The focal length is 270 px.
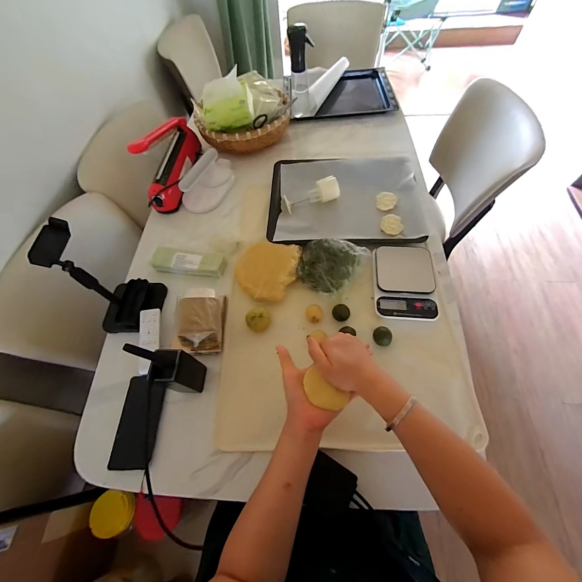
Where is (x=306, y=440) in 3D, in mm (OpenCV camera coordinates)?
(22, 212, 386)

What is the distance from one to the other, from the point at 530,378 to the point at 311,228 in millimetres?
1201

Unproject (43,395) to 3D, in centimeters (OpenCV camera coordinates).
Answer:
(-65.7, 27.7, 72.7)

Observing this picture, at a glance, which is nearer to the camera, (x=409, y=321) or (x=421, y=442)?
(x=421, y=442)

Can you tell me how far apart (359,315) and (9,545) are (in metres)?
0.721

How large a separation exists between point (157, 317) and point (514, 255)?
1.735 metres

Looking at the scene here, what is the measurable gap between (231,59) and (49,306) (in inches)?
65.25

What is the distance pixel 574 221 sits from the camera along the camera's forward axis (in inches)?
60.80

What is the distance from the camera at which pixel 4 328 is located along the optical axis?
580 millimetres

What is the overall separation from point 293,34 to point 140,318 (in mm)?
879

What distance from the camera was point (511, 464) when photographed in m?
1.065

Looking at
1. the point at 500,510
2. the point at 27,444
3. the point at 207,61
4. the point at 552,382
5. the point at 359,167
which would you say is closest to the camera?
the point at 500,510

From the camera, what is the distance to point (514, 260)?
4.757 feet

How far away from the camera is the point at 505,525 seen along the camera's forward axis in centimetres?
28.4

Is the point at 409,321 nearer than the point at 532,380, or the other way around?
the point at 409,321

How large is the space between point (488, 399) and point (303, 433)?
3.840 ft

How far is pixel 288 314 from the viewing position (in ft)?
1.982

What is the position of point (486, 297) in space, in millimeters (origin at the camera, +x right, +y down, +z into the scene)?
(968, 33, 1355)

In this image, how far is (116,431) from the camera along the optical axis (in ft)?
1.670

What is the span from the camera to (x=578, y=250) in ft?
4.818

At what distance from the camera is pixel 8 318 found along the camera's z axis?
587 mm

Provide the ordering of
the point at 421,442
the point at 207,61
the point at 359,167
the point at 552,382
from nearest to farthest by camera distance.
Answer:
the point at 421,442
the point at 359,167
the point at 552,382
the point at 207,61

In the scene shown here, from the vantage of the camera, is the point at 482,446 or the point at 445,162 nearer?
the point at 482,446
